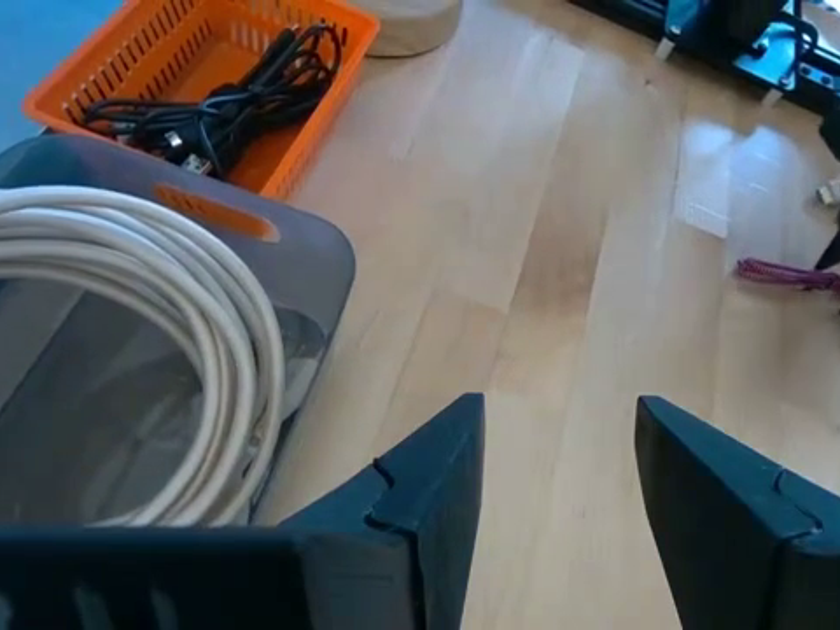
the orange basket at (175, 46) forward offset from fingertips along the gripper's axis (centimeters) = 26.6
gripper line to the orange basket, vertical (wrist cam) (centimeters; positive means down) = -9.4
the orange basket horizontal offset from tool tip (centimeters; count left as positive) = 20.4
